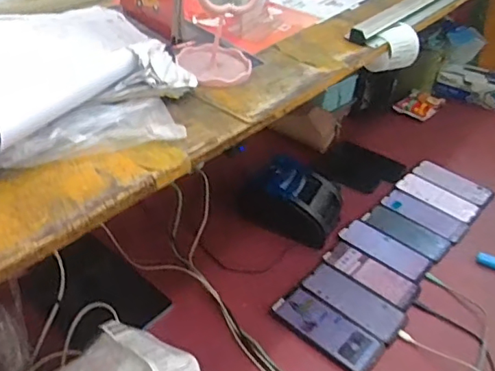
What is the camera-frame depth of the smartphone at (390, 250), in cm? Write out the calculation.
Opposite edges: (345, 227), (425, 273)
Physical size across the line of sight: about 17.6 cm
Size in pixels = sqrt((425 - 345)^2 + (273 - 227)^2) = 92 px
Focal length: about 520 px
Distance = focal length * physical size / size in pixels = 520 * 17.6 / 92 = 99.5 cm
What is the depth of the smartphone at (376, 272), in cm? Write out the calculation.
Opposite edges: (330, 249), (414, 299)
Physical size across the line of sight: about 17.5 cm
Size in pixels = sqrt((414 - 330)^2 + (299 - 249)^2) = 98 px
Distance = focal length * physical size / size in pixels = 520 * 17.5 / 98 = 92.9 cm
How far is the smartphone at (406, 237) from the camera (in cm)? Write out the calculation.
Opposite edges: (370, 211), (445, 254)
Physical size across the line of sight: about 17.3 cm
Size in pixels = sqrt((445 - 370)^2 + (254 - 211)^2) = 86 px
Distance = focal length * physical size / size in pixels = 520 * 17.3 / 86 = 104.6 cm
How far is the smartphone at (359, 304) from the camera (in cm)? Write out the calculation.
Opposite edges: (310, 274), (399, 331)
Physical size across the line of sight: about 17.8 cm
Size in pixels = sqrt((399 - 310)^2 + (331 - 274)^2) = 106 px
Distance = focal length * physical size / size in pixels = 520 * 17.8 / 106 = 87.3 cm
